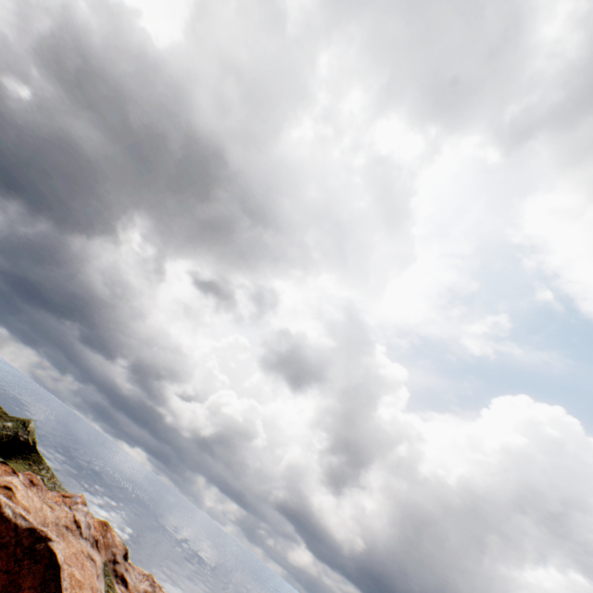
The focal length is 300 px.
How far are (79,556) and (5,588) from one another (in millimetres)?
10077

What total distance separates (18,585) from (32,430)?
27557 mm

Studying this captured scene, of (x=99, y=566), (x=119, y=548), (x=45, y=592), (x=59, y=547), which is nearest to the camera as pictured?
(x=45, y=592)

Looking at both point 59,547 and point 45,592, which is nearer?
point 45,592

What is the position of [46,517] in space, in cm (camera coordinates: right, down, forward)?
(-2355, 2085, 2797)

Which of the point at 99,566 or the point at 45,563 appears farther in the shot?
the point at 99,566

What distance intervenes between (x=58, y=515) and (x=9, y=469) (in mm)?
6575

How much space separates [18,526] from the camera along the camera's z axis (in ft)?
74.4

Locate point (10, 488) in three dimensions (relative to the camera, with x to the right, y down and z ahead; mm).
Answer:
(-24147, 16241, 25047)

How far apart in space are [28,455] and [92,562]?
18.1 metres

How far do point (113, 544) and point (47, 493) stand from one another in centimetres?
1186

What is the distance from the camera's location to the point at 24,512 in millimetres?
23875

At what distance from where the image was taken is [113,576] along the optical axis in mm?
34438

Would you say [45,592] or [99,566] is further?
[99,566]

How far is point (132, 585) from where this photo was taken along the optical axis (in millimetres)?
36438

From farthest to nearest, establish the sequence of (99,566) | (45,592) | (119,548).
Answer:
(119,548) > (99,566) > (45,592)

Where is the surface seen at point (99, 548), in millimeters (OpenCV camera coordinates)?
(-22557, 28820, 33969)

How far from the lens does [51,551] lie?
73.1 ft

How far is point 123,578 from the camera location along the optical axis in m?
35.6

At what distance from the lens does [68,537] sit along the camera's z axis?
29.1 meters

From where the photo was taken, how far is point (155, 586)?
39219 millimetres

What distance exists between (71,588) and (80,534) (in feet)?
29.4

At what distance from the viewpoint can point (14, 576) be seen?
2100 centimetres
